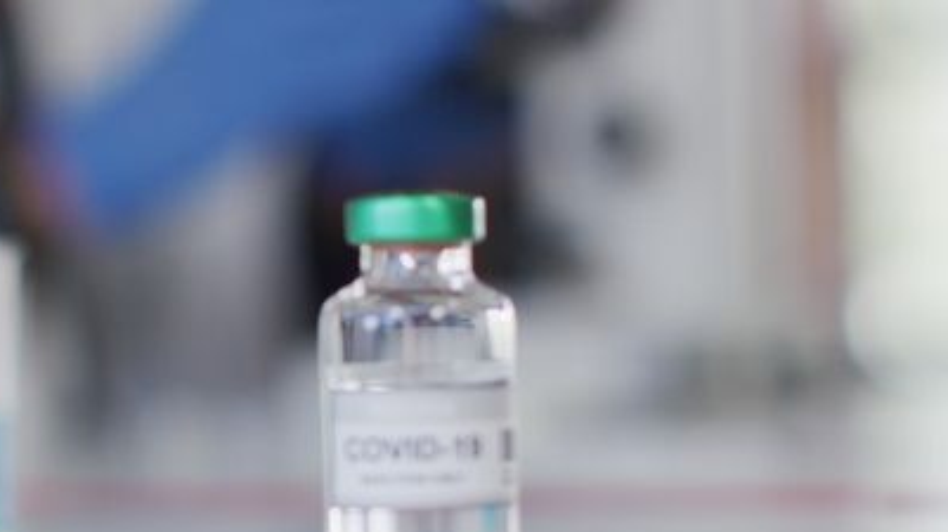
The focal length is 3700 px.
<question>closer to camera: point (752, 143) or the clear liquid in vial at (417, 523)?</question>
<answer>the clear liquid in vial at (417, 523)</answer>
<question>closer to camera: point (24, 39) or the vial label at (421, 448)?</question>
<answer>the vial label at (421, 448)</answer>
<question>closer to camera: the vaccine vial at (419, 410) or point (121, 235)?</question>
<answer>the vaccine vial at (419, 410)</answer>
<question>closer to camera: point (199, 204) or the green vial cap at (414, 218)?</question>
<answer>the green vial cap at (414, 218)</answer>
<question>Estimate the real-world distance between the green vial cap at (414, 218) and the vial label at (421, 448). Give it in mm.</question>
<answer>around 34 millimeters</answer>
